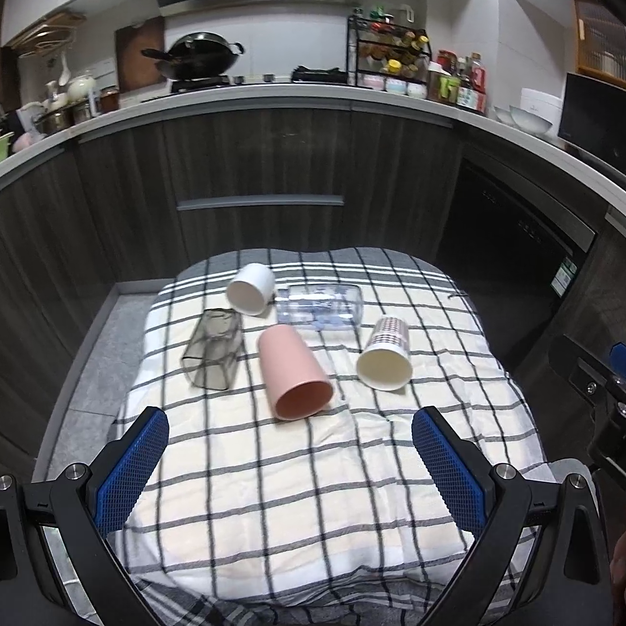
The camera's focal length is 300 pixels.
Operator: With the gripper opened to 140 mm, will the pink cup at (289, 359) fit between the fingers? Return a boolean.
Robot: true
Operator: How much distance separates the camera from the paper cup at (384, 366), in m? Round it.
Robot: 0.36 m
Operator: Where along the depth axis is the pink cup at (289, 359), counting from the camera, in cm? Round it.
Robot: 34 cm
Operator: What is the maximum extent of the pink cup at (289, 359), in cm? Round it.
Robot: 12 cm
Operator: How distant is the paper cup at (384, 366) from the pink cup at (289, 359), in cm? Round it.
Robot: 12 cm
